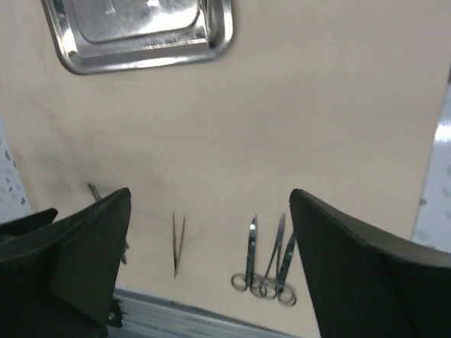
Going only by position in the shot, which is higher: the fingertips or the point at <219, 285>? The fingertips are higher in the shot.
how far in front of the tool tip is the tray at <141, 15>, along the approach Approx. 0.262 m.
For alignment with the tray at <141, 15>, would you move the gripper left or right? I'm going with left.
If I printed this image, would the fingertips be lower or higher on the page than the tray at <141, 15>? In the image, the fingertips appear lower than the tray at <141, 15>.
